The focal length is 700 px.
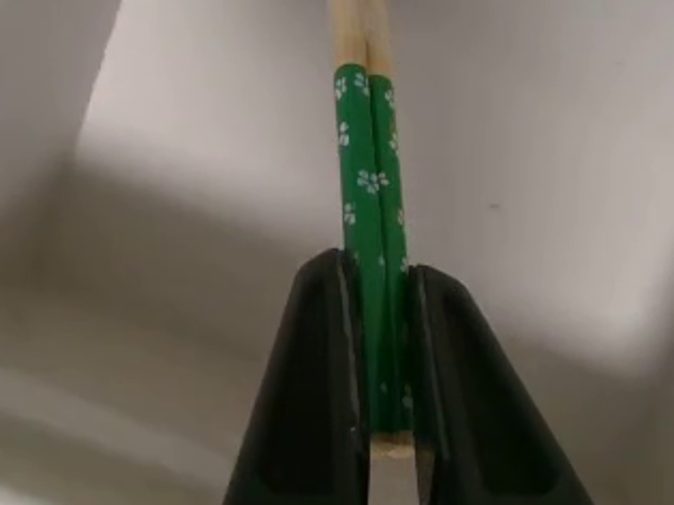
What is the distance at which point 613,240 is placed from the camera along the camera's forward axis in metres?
0.36

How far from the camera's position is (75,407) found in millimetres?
241

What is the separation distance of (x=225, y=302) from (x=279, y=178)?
2.72 inches

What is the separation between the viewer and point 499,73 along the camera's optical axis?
348 mm

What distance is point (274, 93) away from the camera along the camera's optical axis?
13.71 inches

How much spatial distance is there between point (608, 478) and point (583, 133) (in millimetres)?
182

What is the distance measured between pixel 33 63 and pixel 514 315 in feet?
0.82

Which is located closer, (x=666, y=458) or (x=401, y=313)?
(x=401, y=313)

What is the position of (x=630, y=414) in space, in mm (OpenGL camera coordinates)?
(157, -87, -369)

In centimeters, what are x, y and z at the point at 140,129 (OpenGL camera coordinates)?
(-9.7, 6.0, -34.7)

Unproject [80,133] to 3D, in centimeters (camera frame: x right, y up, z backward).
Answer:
(-12.6, 5.8, -34.6)

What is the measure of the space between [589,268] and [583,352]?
0.146 ft

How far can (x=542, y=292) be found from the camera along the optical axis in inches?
14.21

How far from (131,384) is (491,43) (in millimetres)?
231

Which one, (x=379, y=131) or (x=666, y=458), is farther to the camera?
(x=666, y=458)

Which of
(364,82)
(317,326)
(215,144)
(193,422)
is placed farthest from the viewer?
(215,144)

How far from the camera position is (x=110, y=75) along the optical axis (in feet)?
1.12

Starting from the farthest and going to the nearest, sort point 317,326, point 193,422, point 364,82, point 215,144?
point 215,144 → point 193,422 → point 364,82 → point 317,326

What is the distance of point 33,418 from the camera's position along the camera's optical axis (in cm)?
23.2

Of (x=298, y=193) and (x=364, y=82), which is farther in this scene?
(x=298, y=193)

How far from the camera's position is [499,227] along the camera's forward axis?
14.03 inches

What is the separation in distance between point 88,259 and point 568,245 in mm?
244

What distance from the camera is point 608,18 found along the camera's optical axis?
0.35 meters
